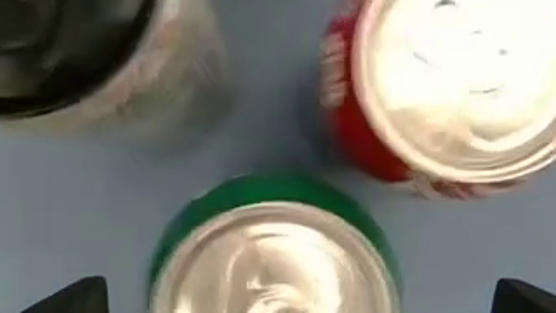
From the camera's view, which side of the red can @ column 473, row 37 should you push, left or right, to slide it toward the green aluminium Sprite can @ column 275, row 282?
right
To push the red can @ column 473, row 37 away from the green aluminium Sprite can @ column 275, row 282, should I put my hand on the left or right side of the red can @ column 473, row 37, as seen from the camera?
left
